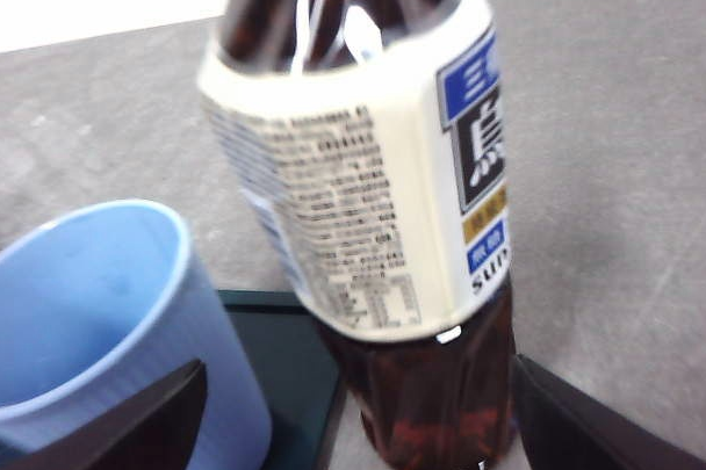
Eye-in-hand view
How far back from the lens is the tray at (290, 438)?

227 mm

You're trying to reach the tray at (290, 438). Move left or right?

left

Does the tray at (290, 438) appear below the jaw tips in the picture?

yes

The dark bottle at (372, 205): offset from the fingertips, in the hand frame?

right 2 mm, up 42 mm, back 1 mm

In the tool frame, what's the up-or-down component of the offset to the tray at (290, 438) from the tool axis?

down 86 mm

